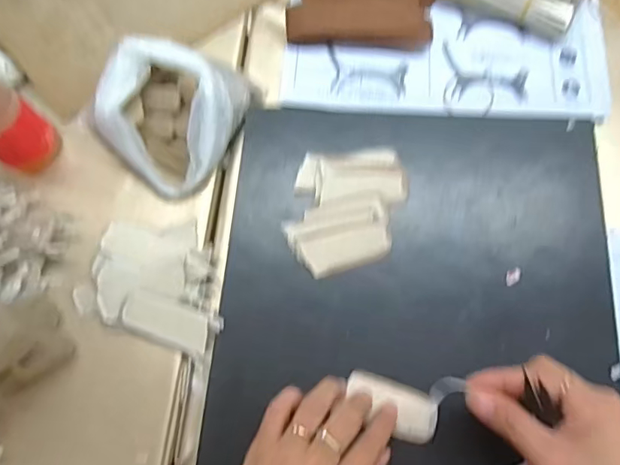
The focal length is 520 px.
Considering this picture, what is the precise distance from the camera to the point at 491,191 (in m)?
0.42

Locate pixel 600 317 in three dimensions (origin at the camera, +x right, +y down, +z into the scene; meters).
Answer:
(0.221, 0.064, 0.386)

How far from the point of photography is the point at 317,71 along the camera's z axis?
0.48 meters

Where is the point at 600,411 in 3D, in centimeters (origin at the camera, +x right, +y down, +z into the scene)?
(16.3, 10.0, 28.9)

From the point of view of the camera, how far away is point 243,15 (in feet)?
1.66

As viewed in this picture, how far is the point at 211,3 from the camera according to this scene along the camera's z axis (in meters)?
0.50

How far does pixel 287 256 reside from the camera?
41.7 cm

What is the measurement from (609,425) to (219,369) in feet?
0.85

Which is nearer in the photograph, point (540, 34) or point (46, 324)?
point (46, 324)

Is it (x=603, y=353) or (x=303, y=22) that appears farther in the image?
(x=303, y=22)

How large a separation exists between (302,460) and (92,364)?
191 mm

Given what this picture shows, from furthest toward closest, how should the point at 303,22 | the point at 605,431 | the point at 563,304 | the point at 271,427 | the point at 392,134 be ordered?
the point at 303,22
the point at 392,134
the point at 563,304
the point at 271,427
the point at 605,431

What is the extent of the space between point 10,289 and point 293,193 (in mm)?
219

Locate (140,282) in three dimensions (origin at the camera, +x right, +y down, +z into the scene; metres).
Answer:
(-0.129, 0.037, 0.421)

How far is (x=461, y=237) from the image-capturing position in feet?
1.35

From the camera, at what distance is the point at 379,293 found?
16.04 inches

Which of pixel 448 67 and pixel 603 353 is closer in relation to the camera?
pixel 603 353

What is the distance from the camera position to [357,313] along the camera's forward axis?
1.336ft

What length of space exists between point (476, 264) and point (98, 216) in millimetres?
311

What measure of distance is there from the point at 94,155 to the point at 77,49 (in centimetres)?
10.1

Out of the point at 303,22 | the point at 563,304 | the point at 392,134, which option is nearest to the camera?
the point at 563,304

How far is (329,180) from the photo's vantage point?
1.389 ft

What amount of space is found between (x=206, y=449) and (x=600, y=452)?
255 mm
